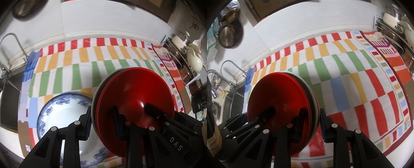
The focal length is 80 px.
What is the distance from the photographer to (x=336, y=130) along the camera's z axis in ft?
0.223

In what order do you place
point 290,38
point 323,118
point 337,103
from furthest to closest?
point 290,38 → point 337,103 → point 323,118

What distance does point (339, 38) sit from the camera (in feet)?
1.065

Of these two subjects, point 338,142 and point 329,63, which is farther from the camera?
point 329,63

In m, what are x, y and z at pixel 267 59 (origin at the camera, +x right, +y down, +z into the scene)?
(-0.259, -0.169, 0.391)

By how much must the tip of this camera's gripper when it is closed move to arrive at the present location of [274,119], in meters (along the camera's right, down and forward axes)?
(-0.076, 0.024, 0.010)

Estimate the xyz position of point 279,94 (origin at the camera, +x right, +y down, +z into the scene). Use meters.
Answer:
(-0.060, 0.010, 0.141)

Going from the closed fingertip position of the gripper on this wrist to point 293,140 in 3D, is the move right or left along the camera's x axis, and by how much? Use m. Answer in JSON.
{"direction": "left", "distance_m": 0.019}

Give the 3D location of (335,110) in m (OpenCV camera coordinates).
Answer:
(0.061, 0.056, 0.197)

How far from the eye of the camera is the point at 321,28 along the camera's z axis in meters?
0.326

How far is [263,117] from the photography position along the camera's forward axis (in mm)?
113

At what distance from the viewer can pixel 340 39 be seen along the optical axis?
1.064 feet

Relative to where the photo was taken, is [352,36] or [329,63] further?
[352,36]

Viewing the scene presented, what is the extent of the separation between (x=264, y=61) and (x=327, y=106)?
427 mm

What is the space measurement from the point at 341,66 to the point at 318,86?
10.7 centimetres

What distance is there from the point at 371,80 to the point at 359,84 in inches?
1.96

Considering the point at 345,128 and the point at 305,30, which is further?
the point at 305,30

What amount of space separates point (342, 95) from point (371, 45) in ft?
1.039

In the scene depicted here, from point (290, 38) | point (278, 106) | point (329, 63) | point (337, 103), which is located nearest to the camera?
point (278, 106)

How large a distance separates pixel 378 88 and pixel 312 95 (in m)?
0.224

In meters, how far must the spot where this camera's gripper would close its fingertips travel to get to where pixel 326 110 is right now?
0.086

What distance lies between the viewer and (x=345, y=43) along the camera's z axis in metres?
0.303

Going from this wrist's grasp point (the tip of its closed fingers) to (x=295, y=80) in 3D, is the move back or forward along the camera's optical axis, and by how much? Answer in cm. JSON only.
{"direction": "back", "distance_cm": 3.6}

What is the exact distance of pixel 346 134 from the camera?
0.066m

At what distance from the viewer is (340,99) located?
20.5cm

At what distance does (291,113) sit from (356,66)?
0.249 metres

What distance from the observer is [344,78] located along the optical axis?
0.229m
